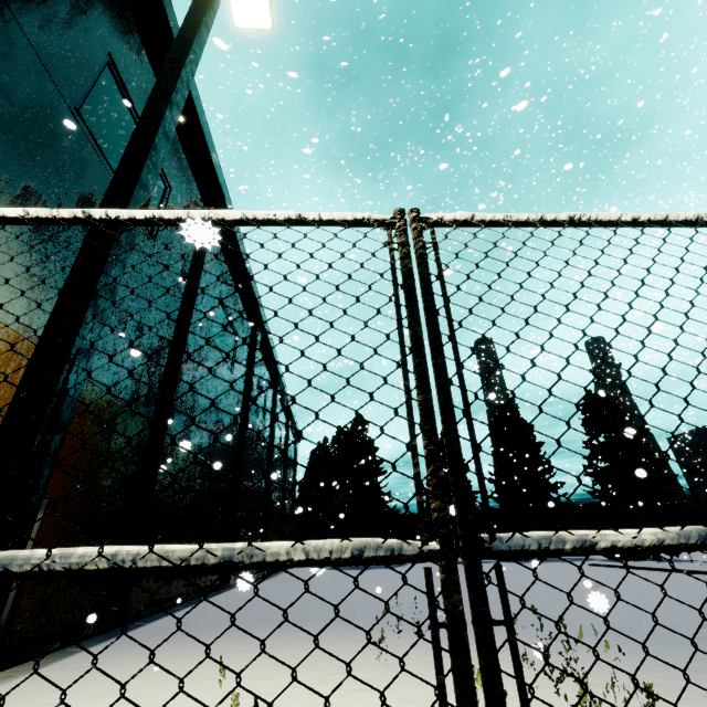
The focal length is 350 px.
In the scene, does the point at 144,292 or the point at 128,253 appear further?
the point at 144,292

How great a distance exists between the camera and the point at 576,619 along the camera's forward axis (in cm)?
759

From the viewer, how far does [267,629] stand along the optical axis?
7.73 meters

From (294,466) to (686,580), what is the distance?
42.2 m

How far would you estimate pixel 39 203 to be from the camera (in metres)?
6.89

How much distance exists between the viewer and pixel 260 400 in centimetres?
2809

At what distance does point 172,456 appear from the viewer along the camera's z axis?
11.4m

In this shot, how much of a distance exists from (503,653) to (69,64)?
14.0m

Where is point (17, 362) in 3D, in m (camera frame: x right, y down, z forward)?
(-6.07, 0.17, 6.38)

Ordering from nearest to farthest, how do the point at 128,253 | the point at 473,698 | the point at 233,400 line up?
the point at 473,698
the point at 128,253
the point at 233,400

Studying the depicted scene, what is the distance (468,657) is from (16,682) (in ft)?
24.7

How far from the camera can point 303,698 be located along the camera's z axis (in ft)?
13.4

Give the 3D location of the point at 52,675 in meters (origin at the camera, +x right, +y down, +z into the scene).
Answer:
(-4.47, 4.79, 5.25)

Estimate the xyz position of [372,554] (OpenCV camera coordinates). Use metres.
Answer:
(0.06, 0.66, 1.16)

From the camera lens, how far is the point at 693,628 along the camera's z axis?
6527 millimetres

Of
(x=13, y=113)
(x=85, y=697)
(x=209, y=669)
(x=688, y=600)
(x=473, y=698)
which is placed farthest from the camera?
(x=688, y=600)

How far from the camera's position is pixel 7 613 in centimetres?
630

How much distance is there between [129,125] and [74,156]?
10.7ft

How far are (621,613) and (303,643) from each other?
712 cm

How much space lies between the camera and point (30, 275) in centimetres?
667

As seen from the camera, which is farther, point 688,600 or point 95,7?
point 688,600

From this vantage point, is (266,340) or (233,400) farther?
(266,340)

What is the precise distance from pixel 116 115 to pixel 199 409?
34.0 feet
